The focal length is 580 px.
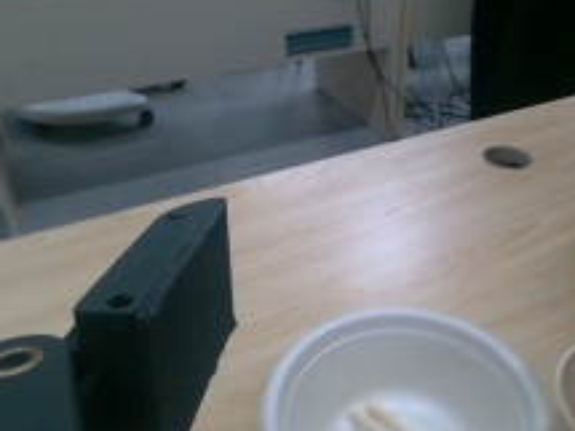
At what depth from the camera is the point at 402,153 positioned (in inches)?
22.56

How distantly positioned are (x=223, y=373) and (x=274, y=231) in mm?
147

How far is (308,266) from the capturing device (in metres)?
0.428

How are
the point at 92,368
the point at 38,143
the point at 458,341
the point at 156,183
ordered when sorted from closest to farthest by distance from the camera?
1. the point at 92,368
2. the point at 458,341
3. the point at 156,183
4. the point at 38,143

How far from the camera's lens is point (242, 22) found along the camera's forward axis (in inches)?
60.37

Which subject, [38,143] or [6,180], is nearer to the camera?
[6,180]

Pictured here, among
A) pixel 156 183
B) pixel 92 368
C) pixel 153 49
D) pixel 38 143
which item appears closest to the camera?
pixel 92 368

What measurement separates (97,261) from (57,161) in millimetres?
1529

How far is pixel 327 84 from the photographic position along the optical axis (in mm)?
2230

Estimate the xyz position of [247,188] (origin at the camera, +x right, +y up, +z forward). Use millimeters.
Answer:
(-34, 24, 526)

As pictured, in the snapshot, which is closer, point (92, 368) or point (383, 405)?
point (92, 368)

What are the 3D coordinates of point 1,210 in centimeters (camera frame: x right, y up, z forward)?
(-69.4, 1.4, 150.4)

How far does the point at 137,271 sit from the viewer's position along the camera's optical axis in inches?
3.16

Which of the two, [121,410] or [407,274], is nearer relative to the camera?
[121,410]

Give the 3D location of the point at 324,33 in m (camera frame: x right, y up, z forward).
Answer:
(0.109, 0.517, 1.639)

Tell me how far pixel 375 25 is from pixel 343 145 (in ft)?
1.324

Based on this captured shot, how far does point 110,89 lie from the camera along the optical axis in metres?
1.499

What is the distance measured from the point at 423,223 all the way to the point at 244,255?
0.147 meters

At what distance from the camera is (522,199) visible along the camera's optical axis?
49.3 cm

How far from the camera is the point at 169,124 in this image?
2.065 meters

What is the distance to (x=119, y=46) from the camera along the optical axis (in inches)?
57.13

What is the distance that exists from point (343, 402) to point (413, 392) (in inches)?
1.52

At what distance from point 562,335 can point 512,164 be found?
0.775 ft
